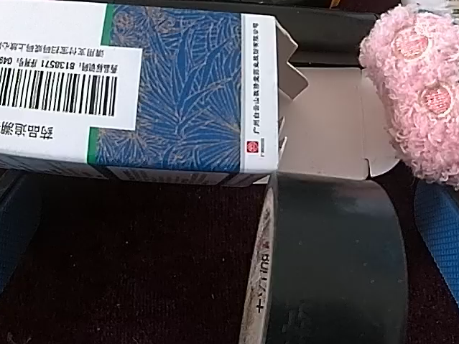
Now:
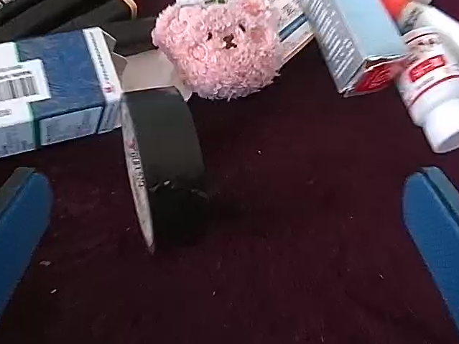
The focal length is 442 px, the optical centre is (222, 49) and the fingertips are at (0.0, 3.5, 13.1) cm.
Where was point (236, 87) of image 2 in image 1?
out of view
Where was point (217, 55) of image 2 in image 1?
out of view
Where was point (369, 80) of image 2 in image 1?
out of view
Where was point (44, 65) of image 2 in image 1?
[144, 63]
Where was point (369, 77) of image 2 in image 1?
out of view
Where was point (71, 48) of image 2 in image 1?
[208, 44]
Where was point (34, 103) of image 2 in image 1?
[100, 132]
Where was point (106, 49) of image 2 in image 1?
[273, 62]
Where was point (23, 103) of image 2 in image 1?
[81, 126]
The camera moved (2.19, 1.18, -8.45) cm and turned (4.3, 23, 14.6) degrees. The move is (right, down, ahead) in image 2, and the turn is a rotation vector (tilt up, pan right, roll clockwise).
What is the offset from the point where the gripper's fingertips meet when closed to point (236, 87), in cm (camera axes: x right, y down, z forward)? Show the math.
Same point in image 1: out of view, so can't triangulate
Estimated depth ≈ 18.5 cm
Right of the camera = (x - centre x) * depth / focal length = (236 - 222) * 18.5 / 442 = 0.6 cm
Down from the camera = (y - centre y) * depth / focal length = (87 - 49) * 18.5 / 442 = 1.6 cm
Offset = (right, down, depth) - fingertips = (0.6, 1.6, 18.5) - (0.0, 3.5, 13.1) = (0.6, -1.9, 5.4) cm
Is that point where the fingertips would close? no
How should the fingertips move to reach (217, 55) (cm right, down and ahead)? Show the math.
Same point in image 1: out of view, so can't triangulate
Estimated depth ≈ 18.2 cm
Right of the camera = (x - centre x) * depth / focal length = (217 - 222) * 18.2 / 442 = -0.2 cm
Down from the camera = (y - centre y) * depth / focal length = (55 - 49) * 18.2 / 442 = 0.2 cm
Offset = (right, down, depth) - fingertips = (-0.2, 0.2, 18.2) - (0.0, 3.5, 13.1) = (-0.2, -3.3, 5.1) cm
Is that point where the fingertips would close? no
